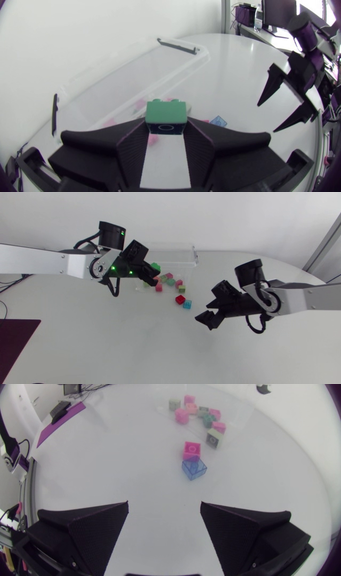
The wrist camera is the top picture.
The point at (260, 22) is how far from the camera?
73.2cm
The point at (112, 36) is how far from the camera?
47.1cm
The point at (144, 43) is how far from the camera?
29.8cm
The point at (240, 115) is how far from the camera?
27.8cm
